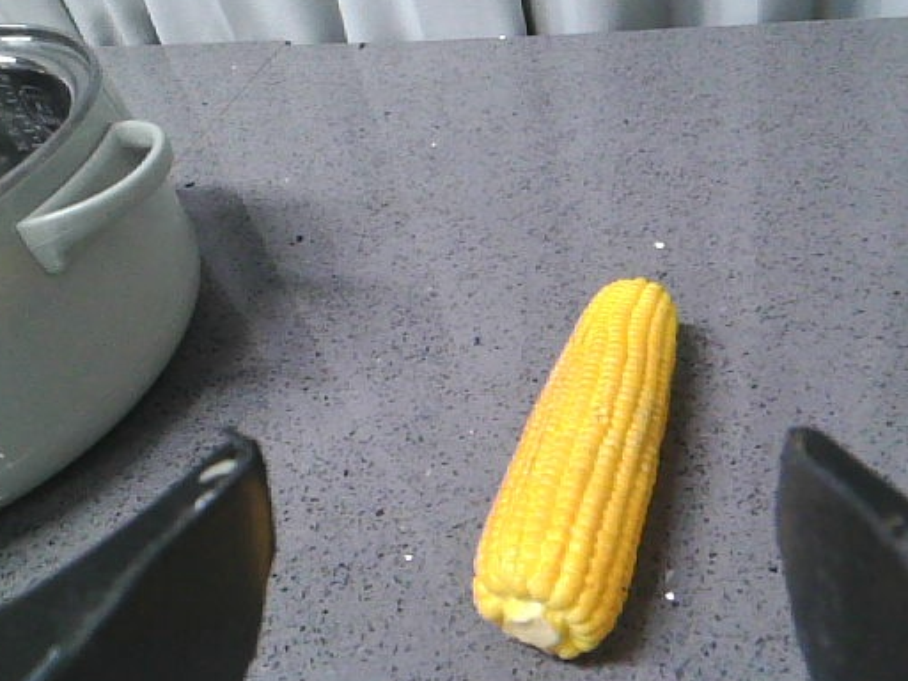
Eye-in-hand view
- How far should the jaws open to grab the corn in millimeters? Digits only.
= 49
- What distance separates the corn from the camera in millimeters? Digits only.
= 289
